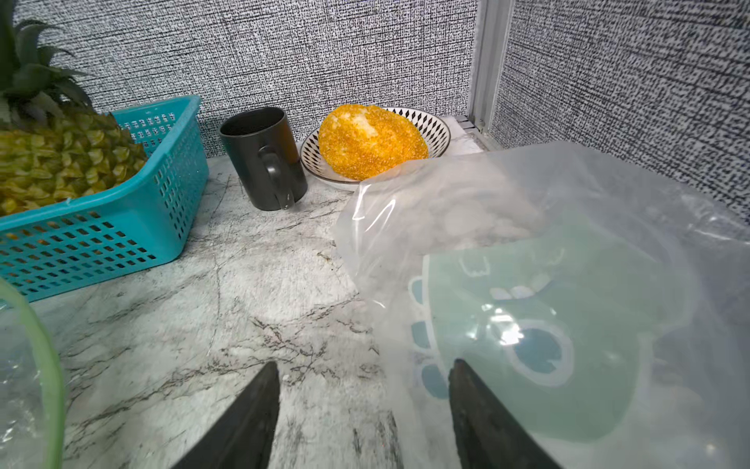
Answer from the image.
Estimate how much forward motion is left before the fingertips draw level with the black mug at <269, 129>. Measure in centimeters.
24.1
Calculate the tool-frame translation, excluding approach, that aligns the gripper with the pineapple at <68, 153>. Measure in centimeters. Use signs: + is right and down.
[-25.6, -4.1]
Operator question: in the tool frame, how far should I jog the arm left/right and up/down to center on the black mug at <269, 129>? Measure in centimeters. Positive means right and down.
[-10.8, -4.9]
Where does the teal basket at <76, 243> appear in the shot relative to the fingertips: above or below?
above
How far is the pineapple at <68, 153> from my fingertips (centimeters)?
30.6
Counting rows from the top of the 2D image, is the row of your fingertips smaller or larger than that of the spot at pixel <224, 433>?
smaller
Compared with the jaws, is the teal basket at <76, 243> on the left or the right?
left
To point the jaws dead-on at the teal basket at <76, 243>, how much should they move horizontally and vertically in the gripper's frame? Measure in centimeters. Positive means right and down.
[-27.1, 3.3]
